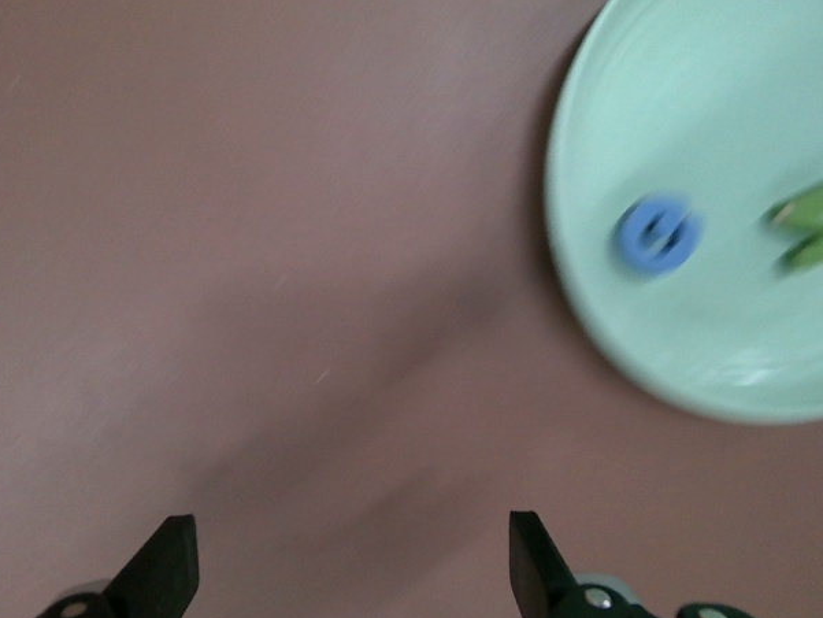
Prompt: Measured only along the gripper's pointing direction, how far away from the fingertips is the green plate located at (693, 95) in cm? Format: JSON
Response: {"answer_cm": 6.3}

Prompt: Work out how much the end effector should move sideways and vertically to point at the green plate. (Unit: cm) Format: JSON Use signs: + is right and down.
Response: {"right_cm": 13.4, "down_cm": -14.7}

